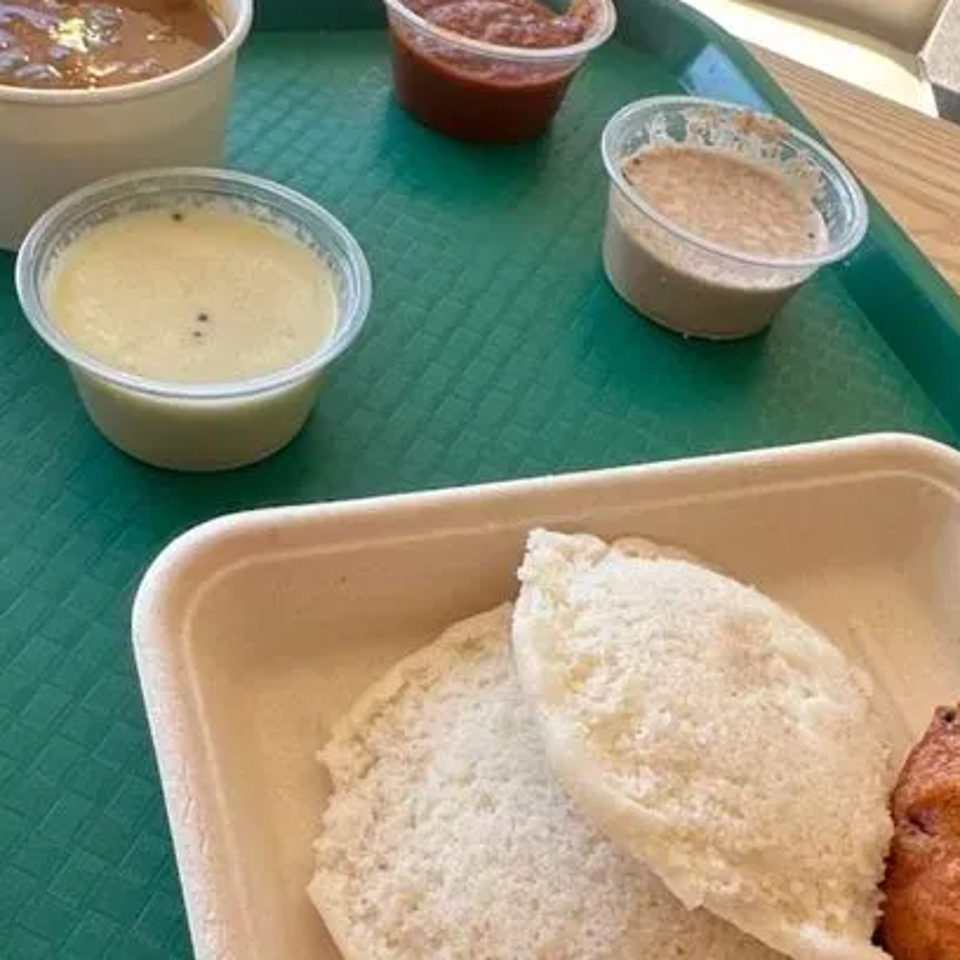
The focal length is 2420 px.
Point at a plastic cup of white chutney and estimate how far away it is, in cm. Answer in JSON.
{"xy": [196, 311], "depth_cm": 47.3}
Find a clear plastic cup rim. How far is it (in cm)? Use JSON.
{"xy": [198, 187], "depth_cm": 49.1}
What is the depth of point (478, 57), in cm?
55.6
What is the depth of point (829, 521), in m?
0.477
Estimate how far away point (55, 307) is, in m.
0.467
